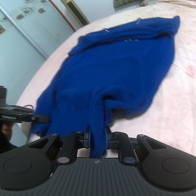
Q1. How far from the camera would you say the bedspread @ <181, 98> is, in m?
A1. roughly 0.152 metres

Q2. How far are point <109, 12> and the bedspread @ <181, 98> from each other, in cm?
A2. roughly 163.8 centimetres

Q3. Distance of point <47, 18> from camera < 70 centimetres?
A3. nope

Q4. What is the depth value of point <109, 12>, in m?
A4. roughly 1.256 metres

